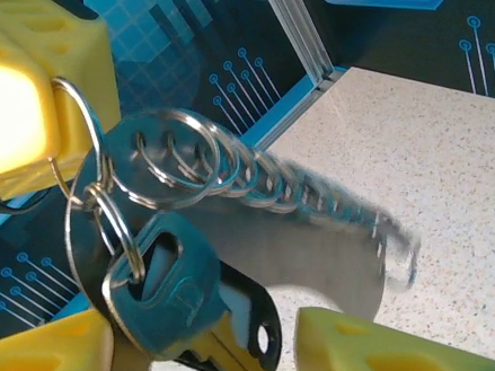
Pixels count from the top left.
- to point at the key at pixel (173,297) how must the gripper move in left right and up down
- You'd go 0.7 centimetres left and 0.9 centimetres up.
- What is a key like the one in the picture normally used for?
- It is normally used to lock and unlock something, such as a door.
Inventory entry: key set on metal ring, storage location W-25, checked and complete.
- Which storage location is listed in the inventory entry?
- Location W-25
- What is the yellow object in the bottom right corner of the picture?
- It looks like one of the gripper's fingers.
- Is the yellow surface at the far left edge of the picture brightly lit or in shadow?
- It is brightly lit.
